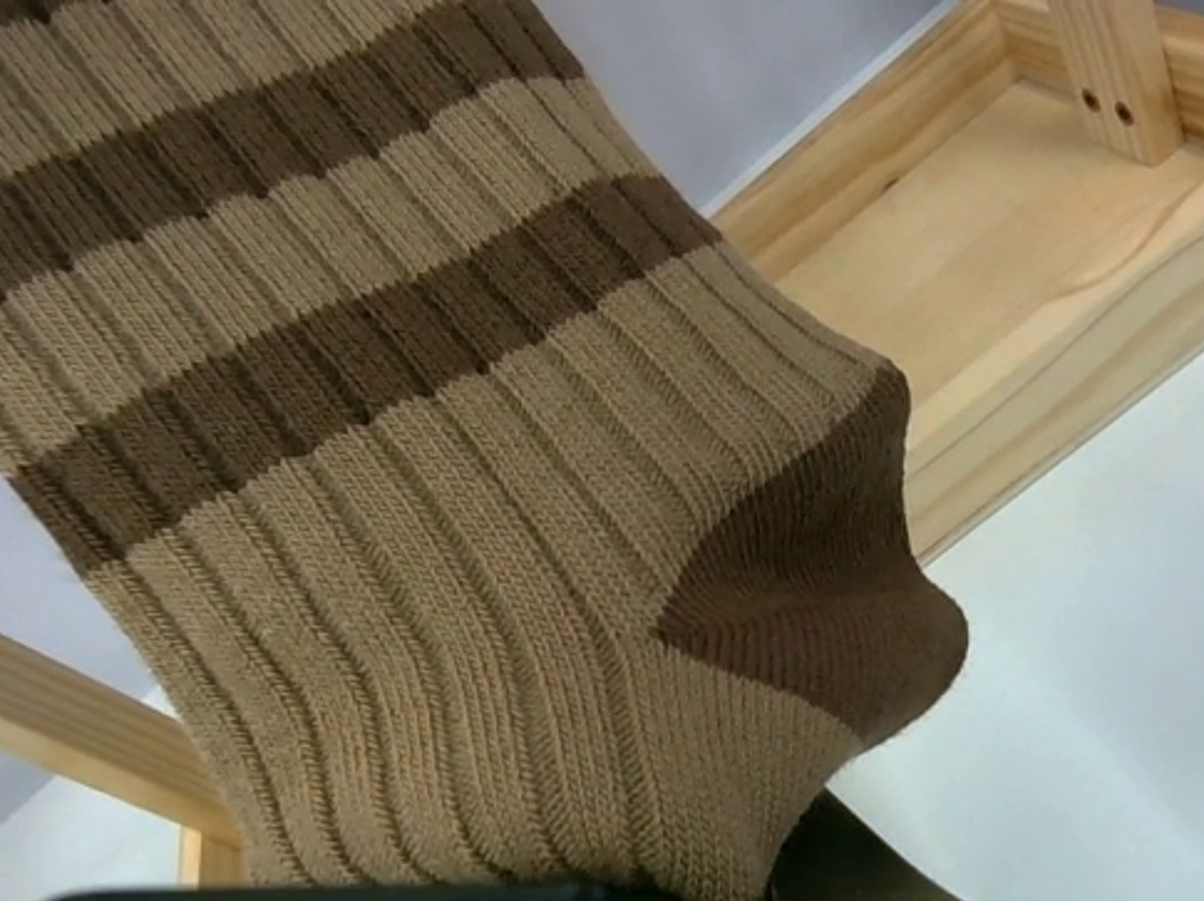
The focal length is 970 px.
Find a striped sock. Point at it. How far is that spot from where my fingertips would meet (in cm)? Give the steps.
Where the fingertips would meet: pixel (736, 722), depth ≈ 14.9 cm
Striped sock: pixel (487, 519), depth ≈ 8.2 cm
Forward = object depth − fingertip depth = 8.2 − 14.9 = -6.7 cm
Right of the fingertips ≈ -2.1 cm
Down from the fingertips ≈ -2.6 cm
Distance = √(forward² + right² + down²) = √((-6.7)² + (-2.1)² + (-2.6)²) = 7.5 cm
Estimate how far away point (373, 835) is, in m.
0.077
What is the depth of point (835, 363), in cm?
10.3
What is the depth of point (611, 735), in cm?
7.8
